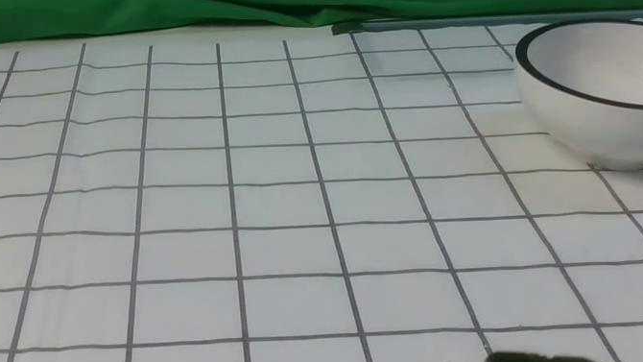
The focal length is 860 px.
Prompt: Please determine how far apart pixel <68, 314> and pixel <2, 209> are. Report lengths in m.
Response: 0.094 m

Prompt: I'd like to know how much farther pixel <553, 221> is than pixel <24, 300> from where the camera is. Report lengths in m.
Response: 0.069 m

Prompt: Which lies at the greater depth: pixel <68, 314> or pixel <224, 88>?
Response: pixel <224, 88>

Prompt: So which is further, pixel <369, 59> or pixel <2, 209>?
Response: pixel <369, 59>

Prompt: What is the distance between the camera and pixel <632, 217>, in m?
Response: 0.435 m

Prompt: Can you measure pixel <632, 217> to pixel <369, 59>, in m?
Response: 0.214 m

